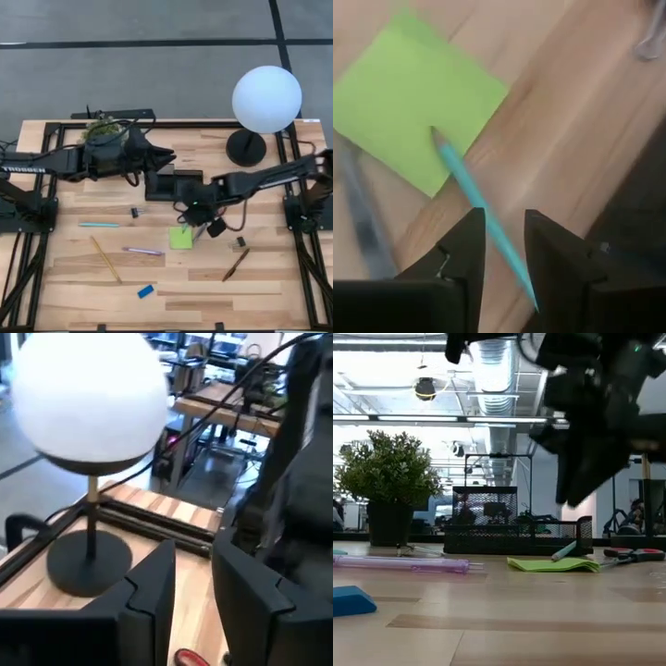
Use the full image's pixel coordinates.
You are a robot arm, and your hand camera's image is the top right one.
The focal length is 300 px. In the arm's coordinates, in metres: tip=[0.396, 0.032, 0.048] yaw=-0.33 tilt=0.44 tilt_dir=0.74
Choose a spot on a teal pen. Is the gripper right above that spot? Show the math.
Teal pen: at (475, 199)
Going straight down, the gripper lands at: (472, 204)
Gap right in the image ≈ 0.002 m
Gap up in the image ≈ 0.003 m
Image right, in the arm's axes = (cos(yaw), sin(yaw)) = (cos(-0.33), sin(-0.33)) = (0.946, -0.324)
Image up, in the arm's axes = (-sin(yaw), cos(yaw)) = (0.324, 0.946)
Move = gap right × image right + gap up × image up = 0.002 × (0.946, -0.324) + 0.003 × (0.324, 0.946) = (0.003, 0.002) m
New position = tip + move = (0.396, 0.032) + (0.003, 0.002) = (0.399, 0.034) m
Distance to move = √(0.003² + 0.002²) = 0.004 m
Lined up (within 0.02 m)? 0.004 < 0.02, so yes
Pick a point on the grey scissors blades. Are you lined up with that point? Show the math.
Grey scissors blades: at (360, 222)
Going straight down, the gripper lands at: (472, 204)
Gap right in the image ≈ -0.058 m
Gap up in the image ≈ -0.008 m
Image right, in the arm's axes = (cos(yaw), sin(yaw)) = (cos(-0.33), sin(-0.33)) = (0.946, -0.324)
Image up, in the arm's axes = (-sin(yaw), cos(yaw)) = (0.324, 0.946)
Move = gap right × image right + gap up × image up = -0.058 × (0.946, -0.324) + (-0.008) × (0.324, 0.946) = (-0.057, 0.011) m
New position = tip + move = (0.396, 0.032) + (-0.057, 0.011) = (0.339, 0.043) m
Distance to move = √((-0.057)² + 0.011²) = 0.058 m
Lined up (within 0.02 m)? 0.058 ≥ 0.02, so no
